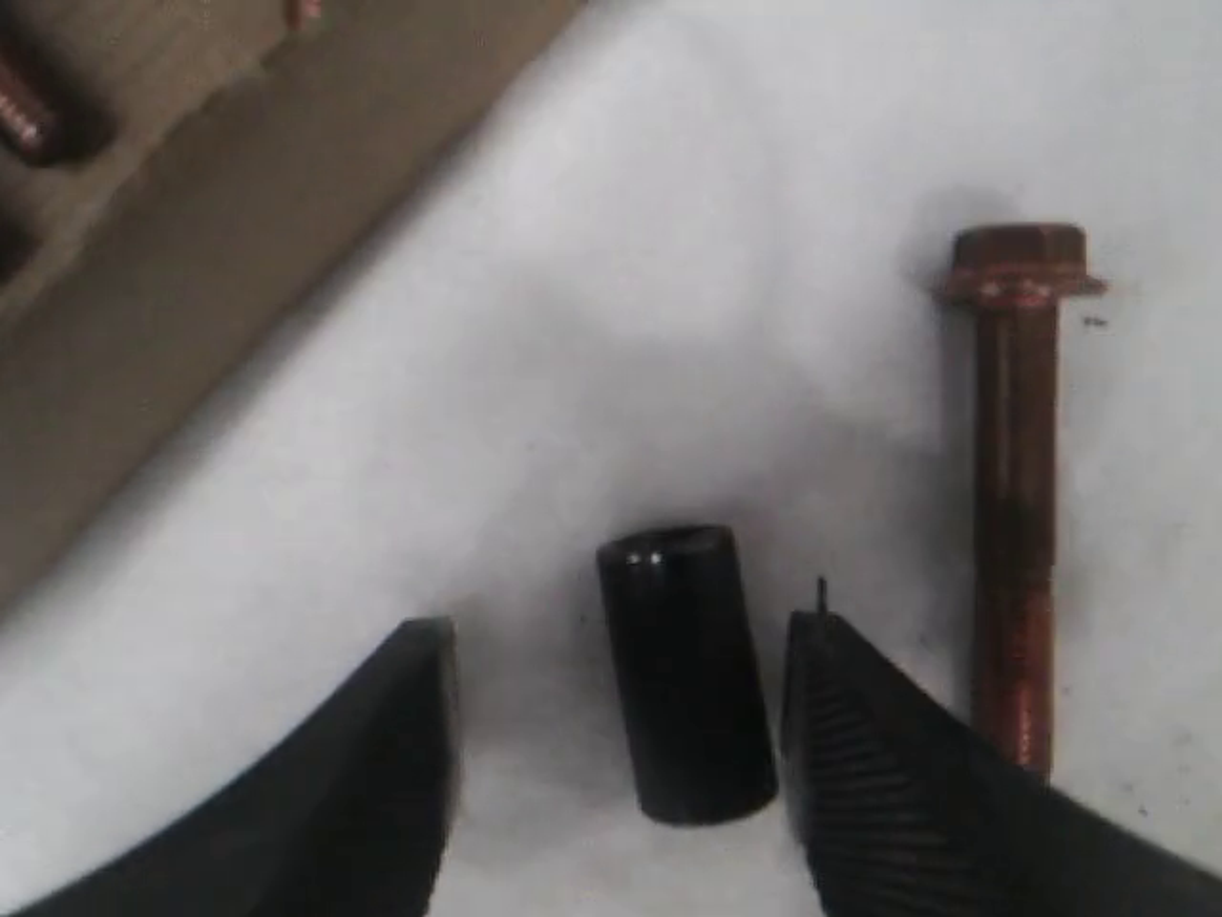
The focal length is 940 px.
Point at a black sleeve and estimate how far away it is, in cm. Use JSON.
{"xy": [686, 667], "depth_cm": 11.6}
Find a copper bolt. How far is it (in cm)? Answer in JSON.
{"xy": [1009, 516], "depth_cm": 12.6}
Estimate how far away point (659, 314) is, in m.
0.129
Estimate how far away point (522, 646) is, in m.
0.128
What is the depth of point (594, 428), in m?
0.128
